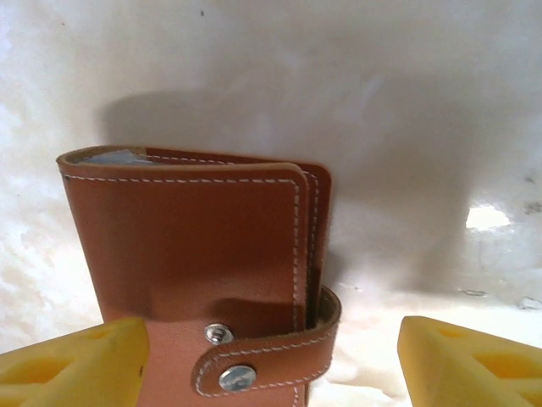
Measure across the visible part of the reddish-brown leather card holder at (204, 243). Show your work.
True span: about 6.8 cm
Opposite edges: (91, 276), (320, 276)
Span in pixels = 320 - 91 = 229 px
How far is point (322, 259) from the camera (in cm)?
9.7
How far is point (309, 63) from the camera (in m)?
0.09
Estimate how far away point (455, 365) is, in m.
0.07
